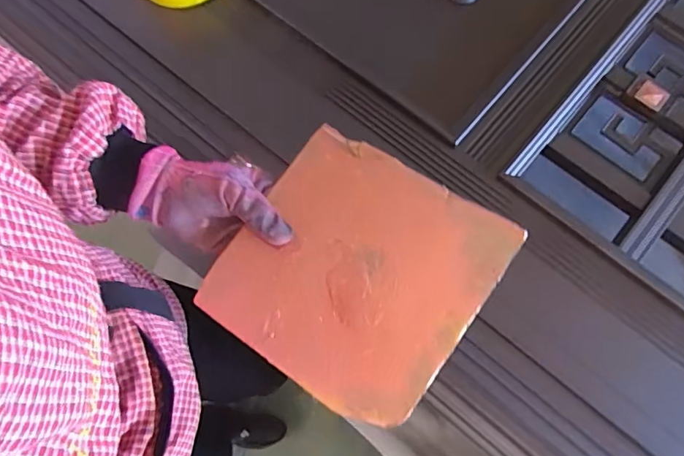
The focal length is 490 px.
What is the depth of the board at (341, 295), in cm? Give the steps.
Edge pixels: (423, 175), (288, 379)
Actual size ≈ 17.7 cm
Apparent size = √((423 − 288)² + (379 − 175)²) = 245 px
Depth = focal length × actual size ÷ apparent size = 490 × 17.7 ÷ 245 = 35.4 cm
